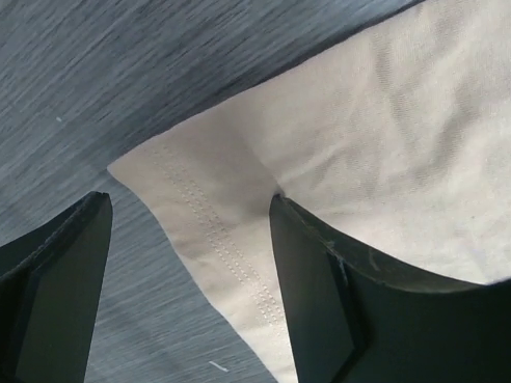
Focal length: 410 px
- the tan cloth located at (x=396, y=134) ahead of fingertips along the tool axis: 0.6 centimeters.
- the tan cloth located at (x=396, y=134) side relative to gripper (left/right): Right.
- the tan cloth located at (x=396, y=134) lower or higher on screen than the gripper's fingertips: Higher.
